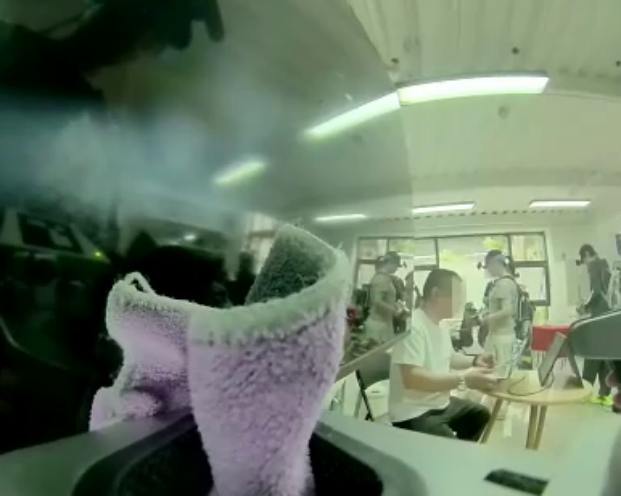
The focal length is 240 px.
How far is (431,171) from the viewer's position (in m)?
3.713

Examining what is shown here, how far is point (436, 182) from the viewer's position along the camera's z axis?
384.8 cm

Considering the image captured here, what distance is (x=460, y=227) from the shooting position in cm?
538.8

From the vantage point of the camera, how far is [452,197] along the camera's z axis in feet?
12.695

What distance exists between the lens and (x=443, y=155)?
328.0 centimetres
